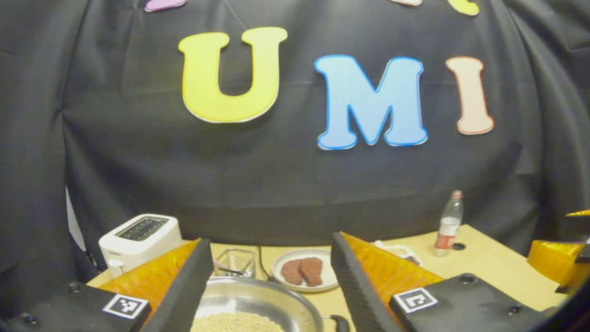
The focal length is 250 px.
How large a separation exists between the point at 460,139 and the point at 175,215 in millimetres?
1035

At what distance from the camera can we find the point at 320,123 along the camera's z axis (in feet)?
2.416

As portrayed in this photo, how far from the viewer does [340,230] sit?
0.792 meters

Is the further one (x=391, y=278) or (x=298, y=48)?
(x=298, y=48)

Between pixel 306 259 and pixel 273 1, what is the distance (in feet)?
3.045

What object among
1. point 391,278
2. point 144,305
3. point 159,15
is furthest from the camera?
point 159,15

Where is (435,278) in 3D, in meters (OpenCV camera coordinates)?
(0.063, 0.059, 0.088)

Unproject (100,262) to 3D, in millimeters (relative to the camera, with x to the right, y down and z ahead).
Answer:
(-826, 533, 780)

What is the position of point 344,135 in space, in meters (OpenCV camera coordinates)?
(0.153, -0.101, 0.745)

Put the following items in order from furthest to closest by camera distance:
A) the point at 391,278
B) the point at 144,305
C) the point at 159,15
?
the point at 159,15, the point at 391,278, the point at 144,305

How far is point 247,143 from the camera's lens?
734mm

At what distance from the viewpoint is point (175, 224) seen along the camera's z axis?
59.6 cm

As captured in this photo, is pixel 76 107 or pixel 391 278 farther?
pixel 76 107

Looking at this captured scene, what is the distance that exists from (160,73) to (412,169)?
0.904 m

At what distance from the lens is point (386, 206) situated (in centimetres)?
78.1

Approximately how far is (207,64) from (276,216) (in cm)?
58.7

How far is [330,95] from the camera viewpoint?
2.371ft

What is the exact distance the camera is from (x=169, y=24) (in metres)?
0.652

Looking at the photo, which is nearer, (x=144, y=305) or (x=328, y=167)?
(x=144, y=305)

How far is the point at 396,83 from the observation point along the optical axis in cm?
72.5

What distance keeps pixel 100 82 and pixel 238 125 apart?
0.572 metres

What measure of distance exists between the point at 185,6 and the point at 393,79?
783mm

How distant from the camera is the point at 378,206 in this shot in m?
0.781
